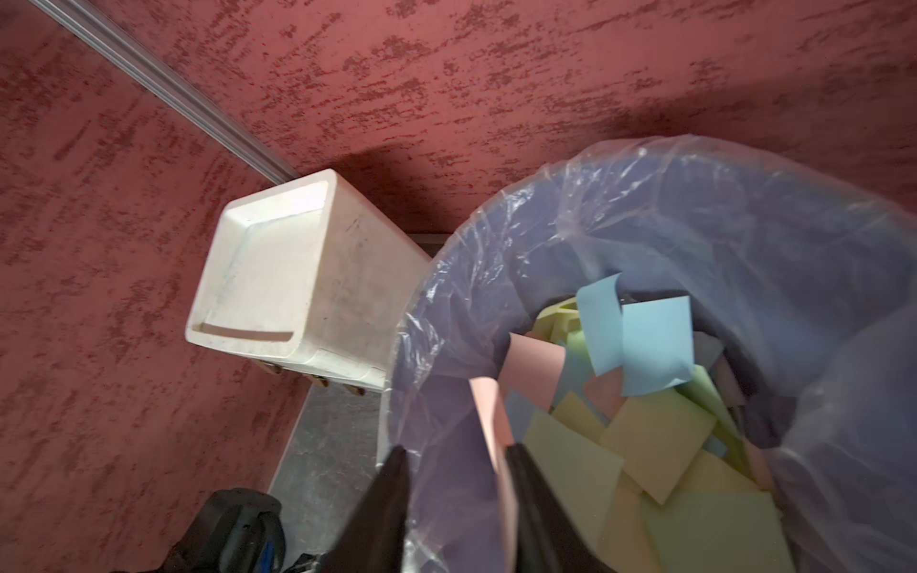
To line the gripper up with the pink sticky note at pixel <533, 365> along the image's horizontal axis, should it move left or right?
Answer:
Right.
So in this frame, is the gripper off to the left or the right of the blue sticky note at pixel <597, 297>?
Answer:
Left.
